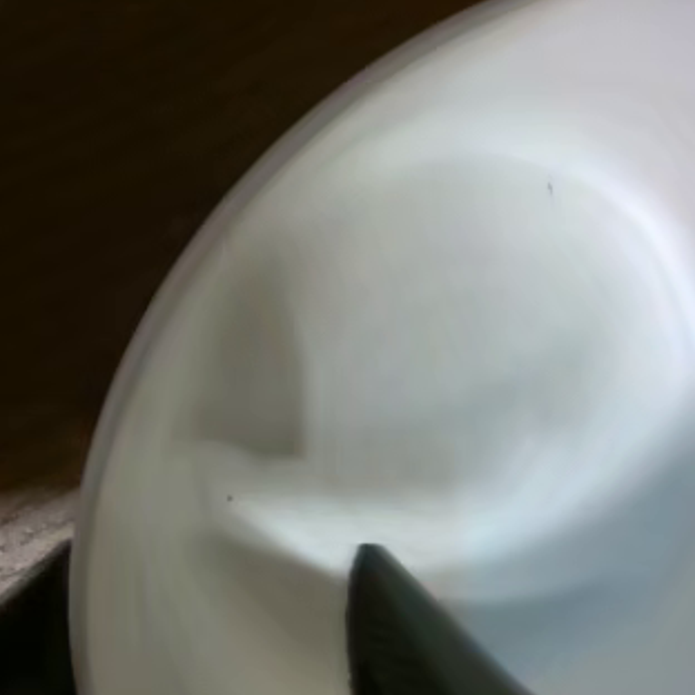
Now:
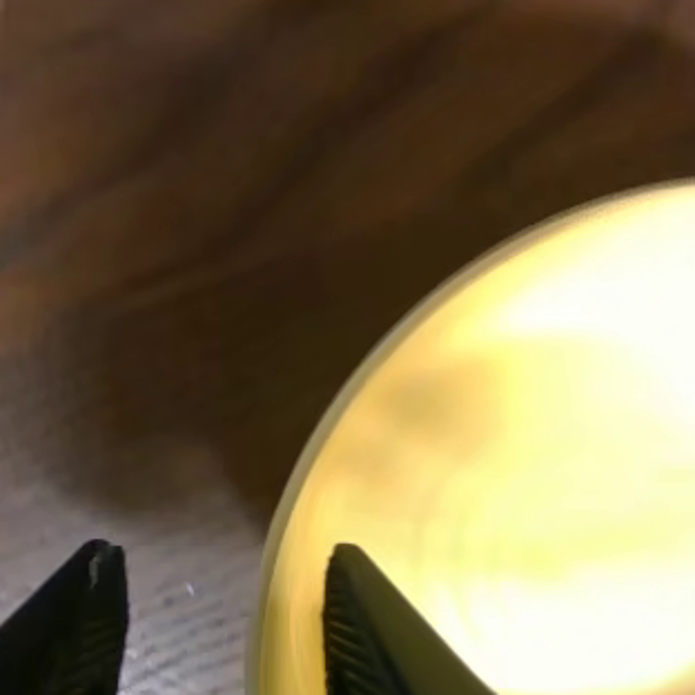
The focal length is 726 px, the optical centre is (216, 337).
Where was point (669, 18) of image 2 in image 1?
out of view
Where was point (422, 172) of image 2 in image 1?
out of view
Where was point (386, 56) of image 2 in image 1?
out of view
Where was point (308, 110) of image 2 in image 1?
out of view
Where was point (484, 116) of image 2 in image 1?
out of view
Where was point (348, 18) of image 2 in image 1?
out of view
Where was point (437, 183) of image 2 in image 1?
out of view
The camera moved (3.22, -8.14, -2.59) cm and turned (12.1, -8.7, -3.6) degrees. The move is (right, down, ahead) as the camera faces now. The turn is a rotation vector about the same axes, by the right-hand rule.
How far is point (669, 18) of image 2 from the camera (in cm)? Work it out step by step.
In image 1: out of view, so can't triangulate
Depth ≈ 12.8 cm
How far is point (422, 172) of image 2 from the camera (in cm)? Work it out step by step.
In image 1: out of view, so can't triangulate
Depth ≈ 13.0 cm
